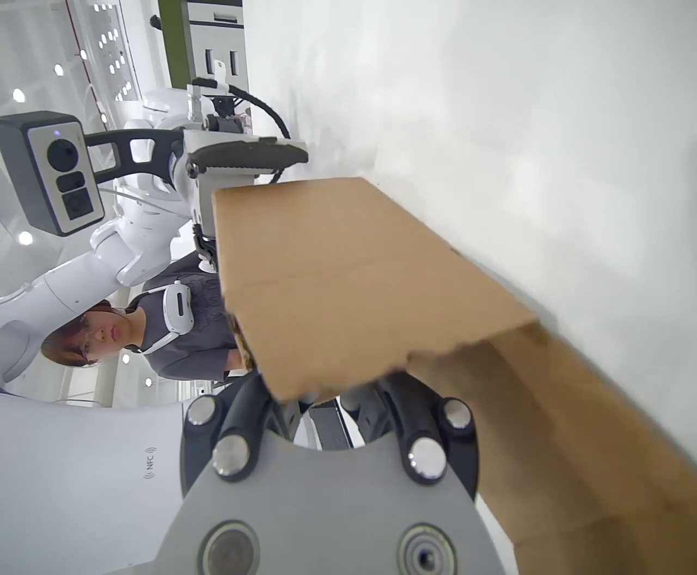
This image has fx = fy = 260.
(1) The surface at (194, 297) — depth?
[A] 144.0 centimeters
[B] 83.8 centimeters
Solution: [B] 83.8 centimeters
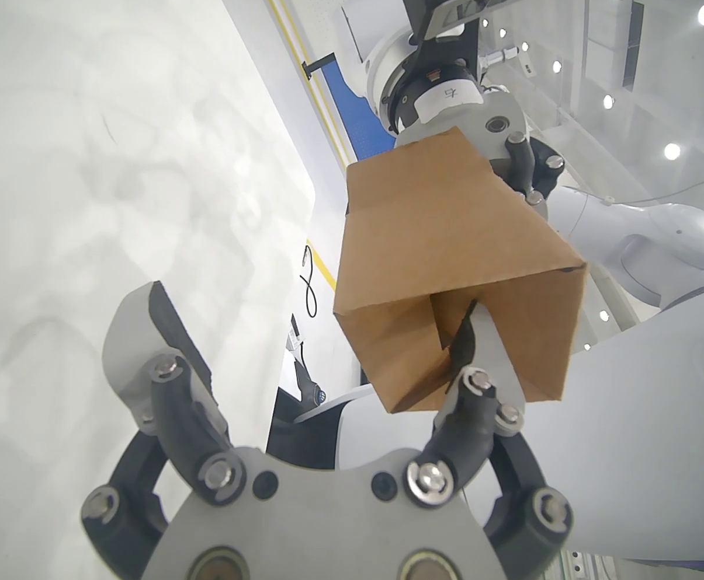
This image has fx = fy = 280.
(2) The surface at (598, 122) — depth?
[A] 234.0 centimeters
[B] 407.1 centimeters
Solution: [B] 407.1 centimeters
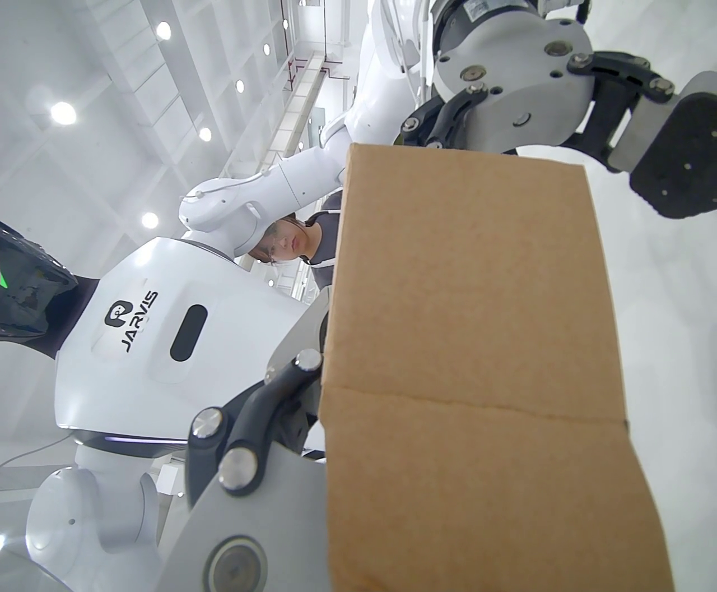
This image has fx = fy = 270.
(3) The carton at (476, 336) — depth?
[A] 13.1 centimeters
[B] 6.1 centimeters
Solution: [B] 6.1 centimeters
